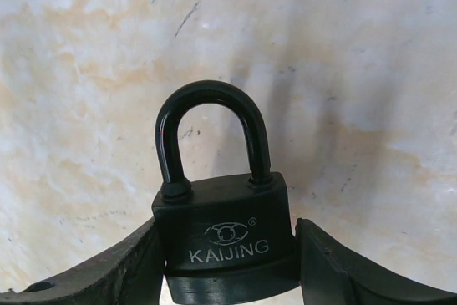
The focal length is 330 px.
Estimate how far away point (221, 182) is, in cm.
13.3
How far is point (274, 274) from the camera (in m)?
0.131
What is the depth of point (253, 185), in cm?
12.5
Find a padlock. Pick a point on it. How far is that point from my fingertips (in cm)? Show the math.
Where the fingertips would meet: pixel (236, 223), depth ≈ 14.9 cm
Padlock: pixel (223, 226), depth ≈ 12.3 cm
Ahead = object depth − fingertip depth = 12.3 − 14.9 = -2.6 cm
Right of the fingertips ≈ -0.4 cm
Down from the fingertips ≈ -0.2 cm
Distance = √(ahead² + right² + down²) = √((-2.6)² + (-0.4)² + (-0.2)²) = 2.6 cm
